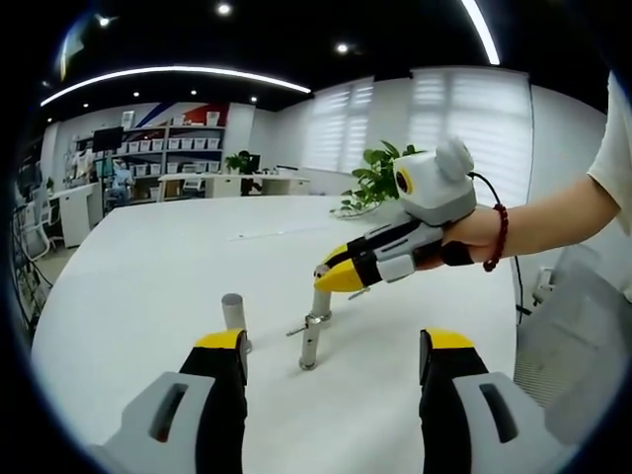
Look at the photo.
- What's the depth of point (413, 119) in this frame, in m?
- 2.35 m.
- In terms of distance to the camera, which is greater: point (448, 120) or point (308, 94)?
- Point (308, 94).
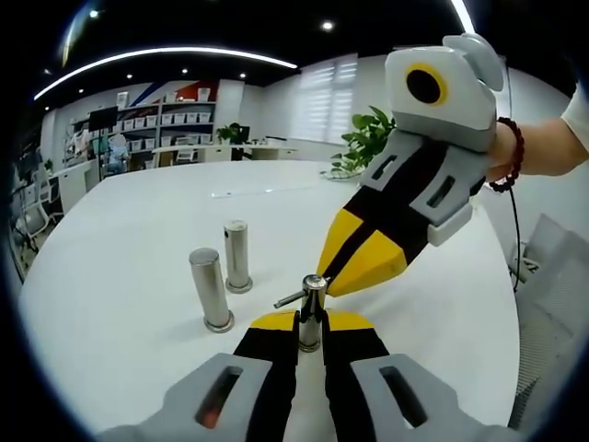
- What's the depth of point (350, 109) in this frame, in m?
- 2.77 m.
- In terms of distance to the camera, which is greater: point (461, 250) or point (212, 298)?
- Point (461, 250).
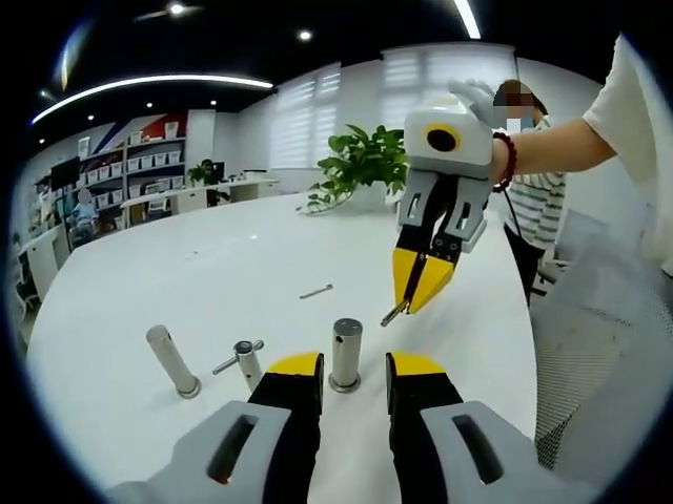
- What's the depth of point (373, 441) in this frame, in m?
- 0.12 m.
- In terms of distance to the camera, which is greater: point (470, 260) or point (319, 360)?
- Point (470, 260).
